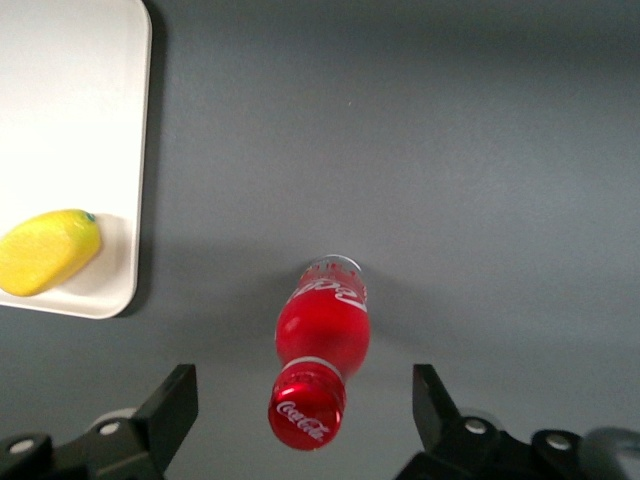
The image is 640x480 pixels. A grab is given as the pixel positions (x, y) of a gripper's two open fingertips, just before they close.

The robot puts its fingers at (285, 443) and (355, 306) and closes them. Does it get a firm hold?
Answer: Yes

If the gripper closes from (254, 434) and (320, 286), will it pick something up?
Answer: Yes

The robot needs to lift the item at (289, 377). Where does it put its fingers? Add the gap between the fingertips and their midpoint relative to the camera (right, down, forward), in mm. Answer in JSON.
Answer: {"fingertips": [[255, 363], [371, 385]], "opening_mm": 49, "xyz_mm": [-5, 56, 160]}

